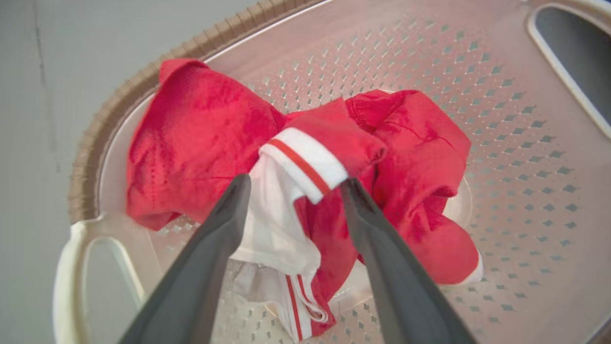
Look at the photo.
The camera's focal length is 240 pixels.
camera to point (441, 32) distance pls
Report lengths in cm. Just the number.
Answer: 17.3
Is point (443, 236) nearer the camera than point (85, 17) is?
Answer: Yes
Given point (103, 235) and point (480, 17), return the one farther from the camera.
Answer: point (480, 17)
How far from the camera would you say point (497, 39) is? Report lengths in cm. Just the number.
Answer: 15.4
how far apart point (443, 236) and point (441, 32)
Report lengths in cm. Just the number.
Answer: 14.8
the camera and point (475, 190) more than 40 cm apart?
Answer: No
